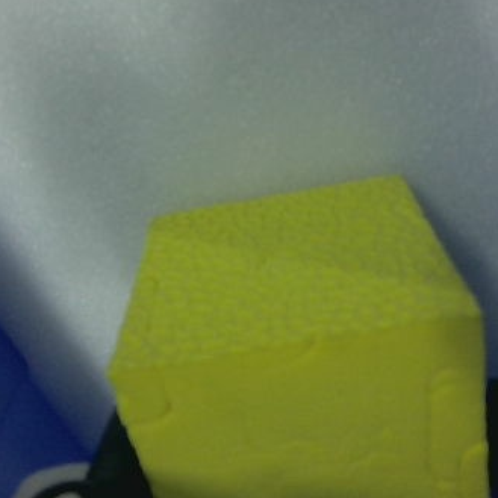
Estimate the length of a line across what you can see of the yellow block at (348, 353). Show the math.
Actual size ≈ 5.8 cm
Opposite edges: (112, 363), (484, 348)
Size in pixels = sqrt((484 - 112)^2 + (363 - 348)^2) = 372 px
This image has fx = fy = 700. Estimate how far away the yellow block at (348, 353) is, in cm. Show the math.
Distance from the camera = focal length * actual size / size in pixels = 700 * 5.8 / 372 = 10.9 cm
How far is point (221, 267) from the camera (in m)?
0.132
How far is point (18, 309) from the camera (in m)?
0.170
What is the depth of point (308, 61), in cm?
15.2
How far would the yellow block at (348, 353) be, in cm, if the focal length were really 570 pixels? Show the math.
Distance from the camera = focal length * actual size / size in pixels = 570 * 5.8 / 372 = 8.9 cm
